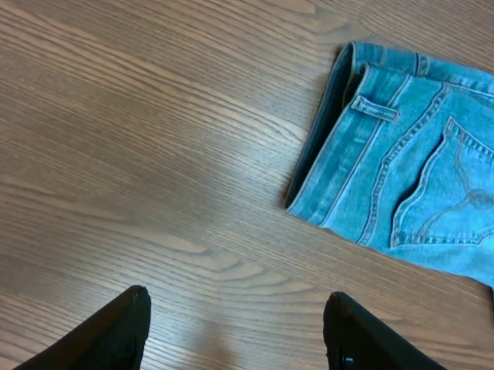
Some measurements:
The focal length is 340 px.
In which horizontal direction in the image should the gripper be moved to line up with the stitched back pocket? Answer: Right.
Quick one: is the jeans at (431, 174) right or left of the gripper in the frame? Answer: Right.
